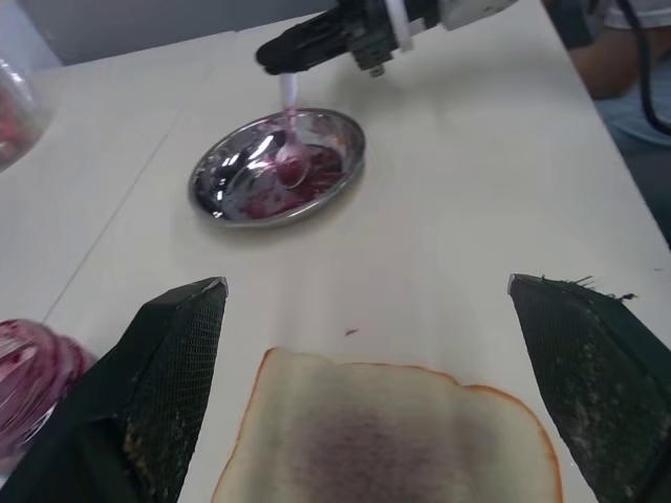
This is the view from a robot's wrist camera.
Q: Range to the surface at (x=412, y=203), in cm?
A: 29.1 centimetres.
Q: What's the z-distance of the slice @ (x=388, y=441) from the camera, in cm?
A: 18.5 centimetres.
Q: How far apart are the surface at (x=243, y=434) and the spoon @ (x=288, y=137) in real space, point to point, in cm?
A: 24.6 centimetres.
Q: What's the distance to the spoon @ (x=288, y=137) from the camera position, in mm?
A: 360 millimetres.
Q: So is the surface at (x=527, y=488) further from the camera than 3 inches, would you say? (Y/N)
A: Y.
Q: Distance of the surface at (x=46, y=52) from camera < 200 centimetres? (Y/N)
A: Y.
